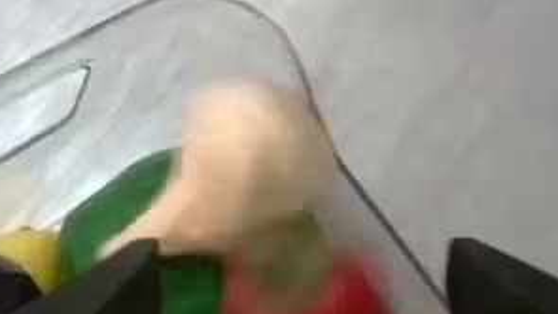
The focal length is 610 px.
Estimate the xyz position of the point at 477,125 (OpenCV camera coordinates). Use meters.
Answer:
(0.096, -0.015, 0.303)

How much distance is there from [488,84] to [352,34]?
7.2 centimetres

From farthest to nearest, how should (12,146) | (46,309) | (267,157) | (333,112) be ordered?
(333,112) → (12,146) → (267,157) → (46,309)

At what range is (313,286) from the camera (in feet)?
0.567

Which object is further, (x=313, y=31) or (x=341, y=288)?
(x=313, y=31)

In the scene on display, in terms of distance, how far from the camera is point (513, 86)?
0.311 metres

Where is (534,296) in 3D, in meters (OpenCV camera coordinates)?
(0.034, 0.018, 0.083)

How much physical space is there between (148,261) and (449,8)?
0.864 ft

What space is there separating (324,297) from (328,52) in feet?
0.517

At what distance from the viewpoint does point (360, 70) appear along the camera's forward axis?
0.986 feet

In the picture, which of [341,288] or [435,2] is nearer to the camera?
[341,288]

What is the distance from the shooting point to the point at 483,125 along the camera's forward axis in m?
0.303

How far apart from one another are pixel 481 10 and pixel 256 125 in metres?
0.200

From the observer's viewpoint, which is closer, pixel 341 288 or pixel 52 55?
pixel 341 288

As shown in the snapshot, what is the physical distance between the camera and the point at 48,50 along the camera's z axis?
0.280m

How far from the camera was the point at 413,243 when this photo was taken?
0.283 m

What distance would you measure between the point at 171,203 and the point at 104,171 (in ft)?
0.379

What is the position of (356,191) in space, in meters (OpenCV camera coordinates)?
(0.035, 0.016, 0.285)

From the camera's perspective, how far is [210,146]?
0.539ft

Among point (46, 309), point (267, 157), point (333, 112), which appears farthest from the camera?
point (333, 112)

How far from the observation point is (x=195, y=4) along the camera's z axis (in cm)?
29.6

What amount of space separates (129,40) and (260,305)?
0.548 feet

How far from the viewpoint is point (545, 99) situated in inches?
12.28
